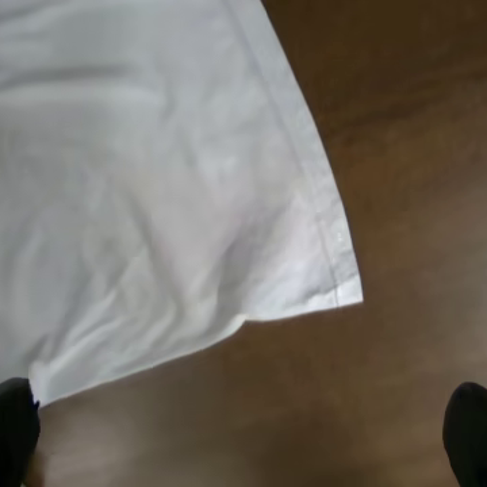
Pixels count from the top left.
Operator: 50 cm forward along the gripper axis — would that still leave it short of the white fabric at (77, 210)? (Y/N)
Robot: N
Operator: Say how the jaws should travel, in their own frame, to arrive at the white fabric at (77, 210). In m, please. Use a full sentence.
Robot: It's 0.139 m left, 0.058 m down and 0.273 m forward in the gripper's frame.
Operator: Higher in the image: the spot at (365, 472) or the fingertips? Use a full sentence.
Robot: The fingertips are higher in the image.
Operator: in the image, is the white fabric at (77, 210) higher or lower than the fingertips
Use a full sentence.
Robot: The white fabric at (77, 210) is higher in the image.
